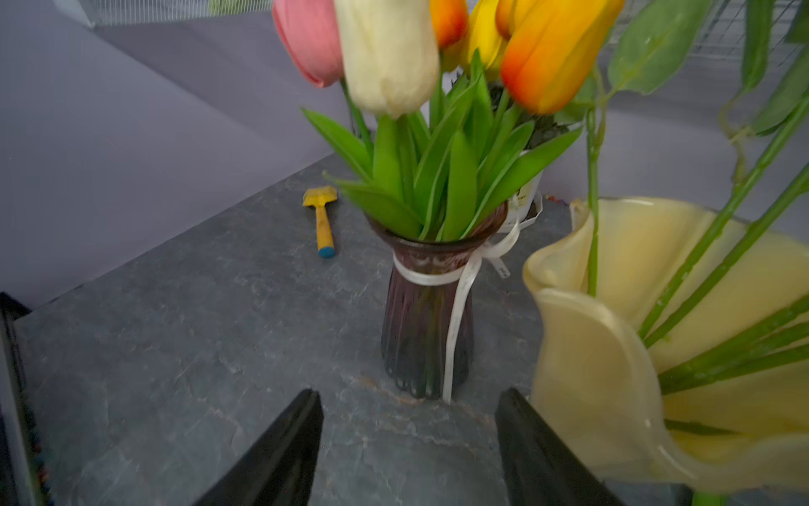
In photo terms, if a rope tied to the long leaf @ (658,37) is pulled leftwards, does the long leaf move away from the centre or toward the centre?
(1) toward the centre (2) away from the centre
1
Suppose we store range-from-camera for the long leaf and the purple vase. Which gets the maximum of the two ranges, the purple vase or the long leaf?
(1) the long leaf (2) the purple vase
2
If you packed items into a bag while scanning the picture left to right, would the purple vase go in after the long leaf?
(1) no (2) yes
1
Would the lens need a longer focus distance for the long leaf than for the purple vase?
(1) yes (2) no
2
